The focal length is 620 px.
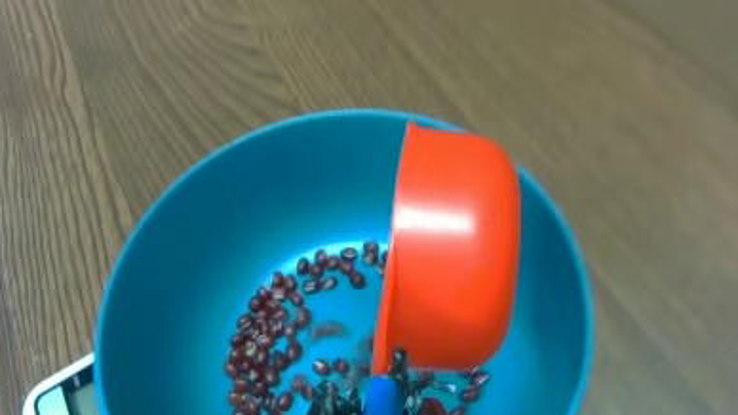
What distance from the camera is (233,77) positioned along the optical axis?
0.424 m

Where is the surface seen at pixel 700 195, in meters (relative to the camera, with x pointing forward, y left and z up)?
(0.346, -0.191, 0.007)

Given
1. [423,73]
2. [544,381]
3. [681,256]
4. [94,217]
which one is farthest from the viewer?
[423,73]

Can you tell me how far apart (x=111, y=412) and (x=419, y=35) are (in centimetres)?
32.8

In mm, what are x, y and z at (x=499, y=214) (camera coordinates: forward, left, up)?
(133, -28, -1)

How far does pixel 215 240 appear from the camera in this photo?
26.6 cm

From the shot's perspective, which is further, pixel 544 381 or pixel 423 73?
pixel 423 73

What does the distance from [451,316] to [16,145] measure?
0.367 metres

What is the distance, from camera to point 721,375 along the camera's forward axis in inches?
11.31

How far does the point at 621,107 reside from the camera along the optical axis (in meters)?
0.388

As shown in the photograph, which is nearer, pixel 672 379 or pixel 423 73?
pixel 672 379

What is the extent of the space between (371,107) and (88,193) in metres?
0.180

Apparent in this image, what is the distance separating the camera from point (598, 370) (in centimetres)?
29.3

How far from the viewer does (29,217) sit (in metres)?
0.368

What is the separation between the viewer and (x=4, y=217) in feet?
1.211

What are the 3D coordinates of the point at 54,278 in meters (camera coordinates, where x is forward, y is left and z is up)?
(0.343, 0.171, -0.039)

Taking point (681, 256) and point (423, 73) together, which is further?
point (423, 73)

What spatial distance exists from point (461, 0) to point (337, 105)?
0.137 meters

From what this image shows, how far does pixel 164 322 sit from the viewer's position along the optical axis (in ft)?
0.792

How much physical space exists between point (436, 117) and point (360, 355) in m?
0.182

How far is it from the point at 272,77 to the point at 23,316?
0.207m

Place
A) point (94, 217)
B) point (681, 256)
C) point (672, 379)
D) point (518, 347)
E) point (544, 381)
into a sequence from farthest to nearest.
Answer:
point (94, 217) > point (681, 256) > point (672, 379) > point (518, 347) > point (544, 381)

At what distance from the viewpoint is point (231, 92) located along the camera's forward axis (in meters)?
0.417
